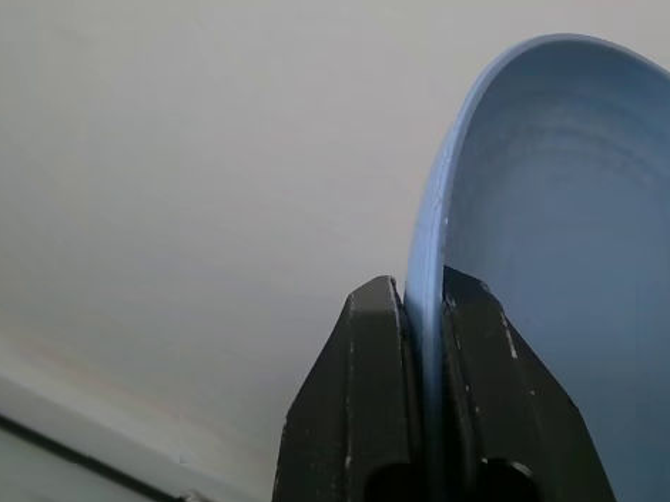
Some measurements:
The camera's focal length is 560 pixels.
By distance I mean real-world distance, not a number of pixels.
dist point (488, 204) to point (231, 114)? About 26.7 inches.
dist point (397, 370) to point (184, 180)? About 32.3 inches.
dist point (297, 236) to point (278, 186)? About 3.7 inches.
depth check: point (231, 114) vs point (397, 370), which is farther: Point (231, 114).
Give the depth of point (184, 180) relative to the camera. About 33.3 inches.
